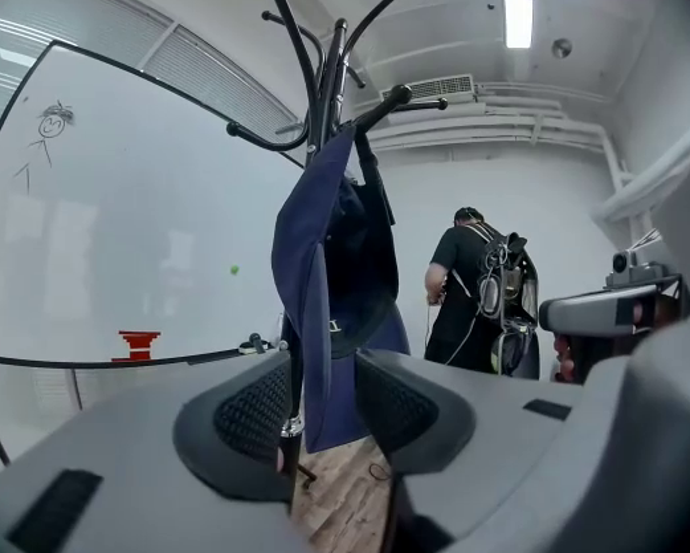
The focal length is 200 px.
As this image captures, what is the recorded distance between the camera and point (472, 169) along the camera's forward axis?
2.024m

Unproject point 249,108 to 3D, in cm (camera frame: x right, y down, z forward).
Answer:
(-62.9, -112.5, 97.1)

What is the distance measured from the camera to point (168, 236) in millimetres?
468

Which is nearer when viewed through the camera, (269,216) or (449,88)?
(269,216)

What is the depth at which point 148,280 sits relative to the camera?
431 mm

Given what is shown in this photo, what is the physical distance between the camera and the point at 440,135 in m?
1.836

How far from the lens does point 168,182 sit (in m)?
0.435

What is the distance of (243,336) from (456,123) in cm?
262.6

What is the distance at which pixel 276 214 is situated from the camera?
0.832 m

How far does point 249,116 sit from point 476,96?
233.4cm

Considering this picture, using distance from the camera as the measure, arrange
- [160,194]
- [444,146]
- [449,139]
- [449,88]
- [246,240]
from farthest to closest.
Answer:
[444,146]
[449,139]
[449,88]
[246,240]
[160,194]

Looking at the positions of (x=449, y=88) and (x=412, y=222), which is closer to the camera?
(x=449, y=88)

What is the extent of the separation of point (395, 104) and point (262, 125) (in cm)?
144.6

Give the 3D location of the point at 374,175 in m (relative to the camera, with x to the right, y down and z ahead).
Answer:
(0.033, -0.108, 0.198)

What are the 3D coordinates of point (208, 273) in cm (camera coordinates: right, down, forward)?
(-46.7, 0.0, 59.7)

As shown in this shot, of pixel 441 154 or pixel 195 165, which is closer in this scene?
pixel 195 165

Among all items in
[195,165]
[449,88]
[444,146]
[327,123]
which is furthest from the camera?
[444,146]

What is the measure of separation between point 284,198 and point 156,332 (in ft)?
2.432

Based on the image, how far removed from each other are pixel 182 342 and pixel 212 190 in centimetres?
53.2

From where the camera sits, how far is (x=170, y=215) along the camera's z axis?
1.512ft

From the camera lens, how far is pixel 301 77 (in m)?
1.288

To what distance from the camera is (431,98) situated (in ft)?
4.882

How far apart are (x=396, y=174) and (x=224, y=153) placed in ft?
7.747
